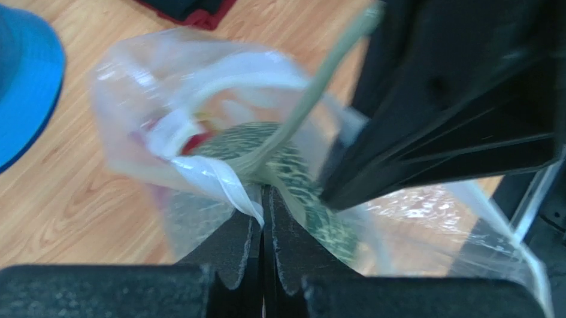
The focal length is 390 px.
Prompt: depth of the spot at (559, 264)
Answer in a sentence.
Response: The distance from the camera to the spot at (559, 264) is 44.0 cm.

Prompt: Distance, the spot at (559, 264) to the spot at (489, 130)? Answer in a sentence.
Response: The straight-line distance between the spot at (559, 264) and the spot at (489, 130) is 41.9 cm.

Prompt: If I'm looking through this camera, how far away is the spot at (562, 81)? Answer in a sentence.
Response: In this image, the depth of the spot at (562, 81) is roughly 8.3 cm.

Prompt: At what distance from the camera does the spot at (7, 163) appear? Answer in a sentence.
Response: Relative to the camera, the spot at (7, 163) sits at a depth of 43.8 cm.

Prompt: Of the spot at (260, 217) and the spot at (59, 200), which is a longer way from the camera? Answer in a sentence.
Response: In this photo, of the spot at (260, 217) and the spot at (59, 200), the more distant one is the spot at (59, 200).

